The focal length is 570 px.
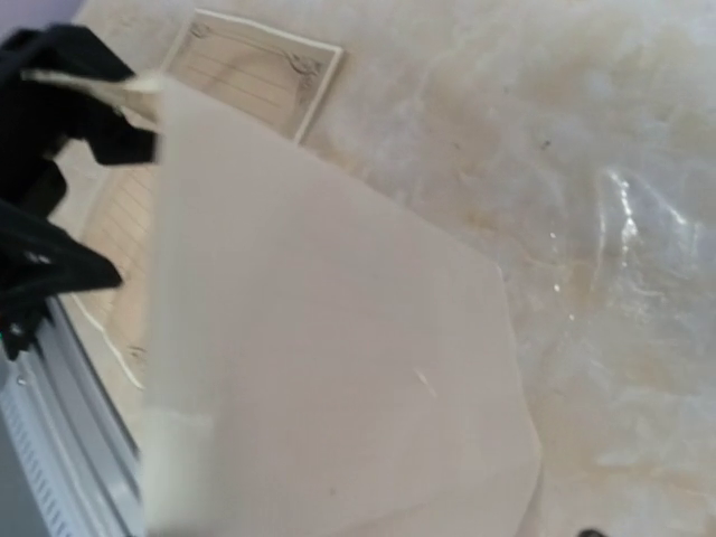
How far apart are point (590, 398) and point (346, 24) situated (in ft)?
0.840

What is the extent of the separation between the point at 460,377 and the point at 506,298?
0.044m

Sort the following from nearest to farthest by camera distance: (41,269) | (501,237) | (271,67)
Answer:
(41,269) → (501,237) → (271,67)

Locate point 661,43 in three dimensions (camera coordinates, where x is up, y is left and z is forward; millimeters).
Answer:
(102, -140, 230)

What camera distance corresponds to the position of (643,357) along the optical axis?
0.695ft

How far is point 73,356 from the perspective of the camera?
42.8 cm

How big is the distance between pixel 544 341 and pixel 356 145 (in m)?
0.149

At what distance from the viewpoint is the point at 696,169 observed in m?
0.213

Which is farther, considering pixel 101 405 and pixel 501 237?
pixel 101 405

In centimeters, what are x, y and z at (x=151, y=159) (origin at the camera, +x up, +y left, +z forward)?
(4.7, 8.7, 23.6)

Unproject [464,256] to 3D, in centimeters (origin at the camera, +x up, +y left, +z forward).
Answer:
(0.6, -5.2, 26.0)

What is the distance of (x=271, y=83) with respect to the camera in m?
0.362

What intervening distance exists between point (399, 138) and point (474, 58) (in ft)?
0.188

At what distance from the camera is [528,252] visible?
247 mm

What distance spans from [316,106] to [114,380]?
0.786 ft

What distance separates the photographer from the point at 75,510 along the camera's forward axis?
15.30 inches

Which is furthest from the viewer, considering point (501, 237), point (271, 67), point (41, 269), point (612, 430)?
point (271, 67)

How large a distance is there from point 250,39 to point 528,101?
216mm

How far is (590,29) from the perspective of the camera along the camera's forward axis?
0.820 feet

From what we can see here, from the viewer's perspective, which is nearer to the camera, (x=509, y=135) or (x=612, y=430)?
(x=612, y=430)

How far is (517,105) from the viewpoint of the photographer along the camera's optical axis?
10.38 inches

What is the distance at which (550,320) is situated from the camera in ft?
0.773

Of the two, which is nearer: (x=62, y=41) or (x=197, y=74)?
(x=62, y=41)
